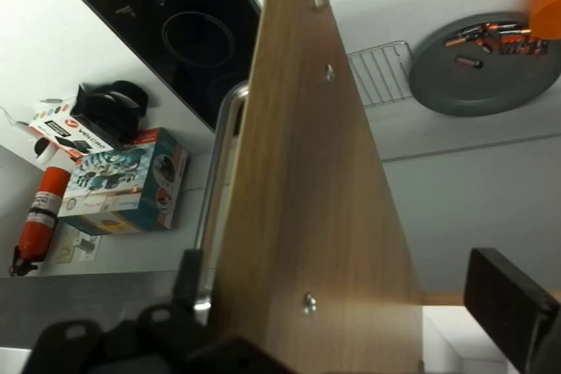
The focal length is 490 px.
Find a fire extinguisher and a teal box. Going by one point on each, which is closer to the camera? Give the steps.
Fire extinguisher: at (42, 218), depth ≈ 145.5 cm
Teal box: at (124, 185), depth ≈ 125.4 cm
Compare the depths: 125.4 < 145.5
Answer: teal box
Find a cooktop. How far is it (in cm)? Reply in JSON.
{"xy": [184, 33], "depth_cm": 94.3}
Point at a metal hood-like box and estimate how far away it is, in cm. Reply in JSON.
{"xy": [11, 308], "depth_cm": 55.2}
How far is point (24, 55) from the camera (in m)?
1.099
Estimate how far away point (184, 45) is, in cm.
97.4
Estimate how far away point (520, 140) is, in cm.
92.4
